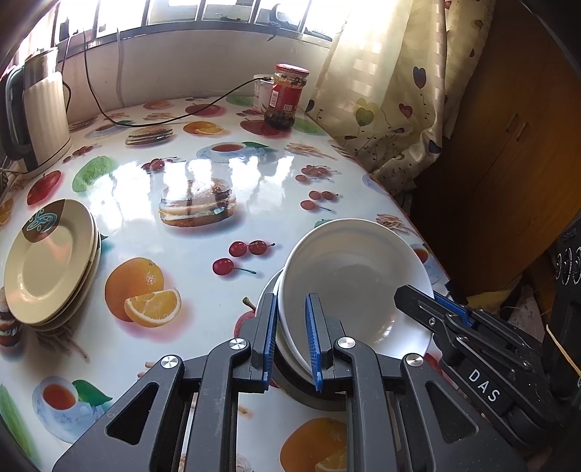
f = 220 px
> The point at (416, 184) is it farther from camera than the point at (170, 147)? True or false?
true
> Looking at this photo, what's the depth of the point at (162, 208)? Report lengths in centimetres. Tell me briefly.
Approximately 22.9 centimetres.
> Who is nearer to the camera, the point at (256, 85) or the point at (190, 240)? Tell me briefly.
Going with the point at (190, 240).
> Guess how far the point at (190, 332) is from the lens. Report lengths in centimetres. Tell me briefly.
Roughly 16.3 centimetres.
